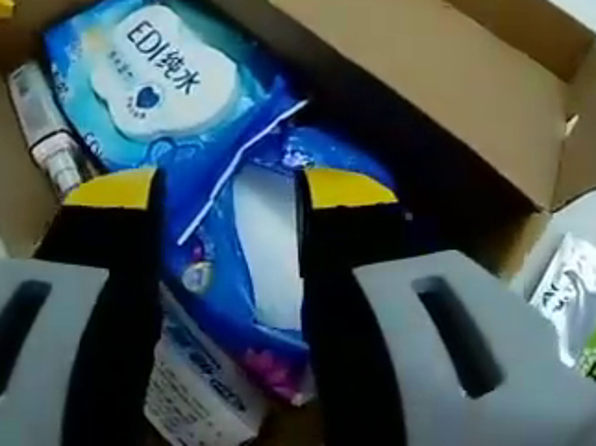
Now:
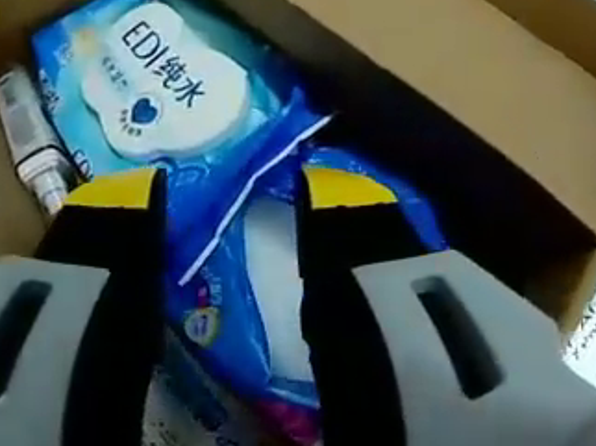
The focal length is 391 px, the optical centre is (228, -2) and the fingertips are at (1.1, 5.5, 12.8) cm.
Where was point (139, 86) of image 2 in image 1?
[143, 76]
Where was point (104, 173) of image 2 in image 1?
[111, 156]
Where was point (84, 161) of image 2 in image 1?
[93, 142]
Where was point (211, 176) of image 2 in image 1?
[206, 151]
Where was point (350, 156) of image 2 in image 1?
[324, 135]
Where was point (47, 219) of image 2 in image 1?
[55, 201]
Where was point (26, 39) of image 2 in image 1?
[39, 37]
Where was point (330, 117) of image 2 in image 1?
[306, 101]
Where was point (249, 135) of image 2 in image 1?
[238, 117]
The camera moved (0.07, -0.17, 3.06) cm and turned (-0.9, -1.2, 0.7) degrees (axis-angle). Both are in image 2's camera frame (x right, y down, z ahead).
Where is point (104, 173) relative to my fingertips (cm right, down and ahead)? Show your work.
In image 1: (111, 156)
Lens distortion: too large to triangulate
Estimated depth: about 16.6 cm
Right of the camera: about -5.9 cm
Down from the camera: about 8.3 cm
Offset = (right, down, depth) - fingertips = (-5.9, 8.3, 16.6) - (1.1, 5.5, 12.8) = (-7.0, 2.8, 3.8) cm
Would the fingertips close on that exact spot? no
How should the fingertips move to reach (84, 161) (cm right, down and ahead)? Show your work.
In image 1: (93, 142)
Lens distortion: too large to triangulate
Estimated depth: about 17.3 cm
Right of the camera: about -7.2 cm
Down from the camera: about 8.2 cm
Offset = (right, down, depth) - fingertips = (-7.2, 8.2, 17.3) - (1.1, 5.5, 12.8) = (-8.3, 2.7, 4.5) cm
Would the fingertips close on that exact spot? no
